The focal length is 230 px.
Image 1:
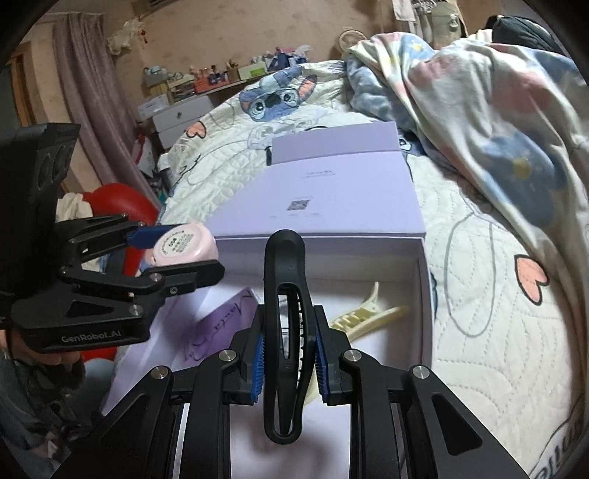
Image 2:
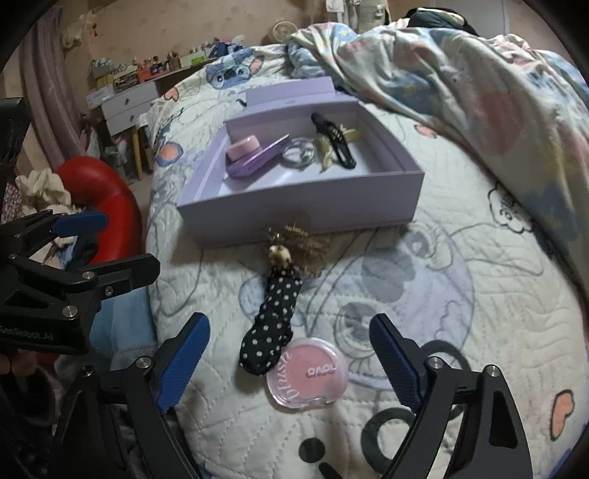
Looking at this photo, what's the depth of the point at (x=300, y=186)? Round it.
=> approximately 7 in
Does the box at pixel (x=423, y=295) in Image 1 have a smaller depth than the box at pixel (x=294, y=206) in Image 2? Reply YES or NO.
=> YES
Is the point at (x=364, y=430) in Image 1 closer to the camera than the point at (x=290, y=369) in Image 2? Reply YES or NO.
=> YES
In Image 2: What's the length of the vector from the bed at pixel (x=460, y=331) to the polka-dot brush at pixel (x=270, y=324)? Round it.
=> approximately 6 in
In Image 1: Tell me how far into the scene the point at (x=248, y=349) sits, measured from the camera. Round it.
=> approximately 3 in
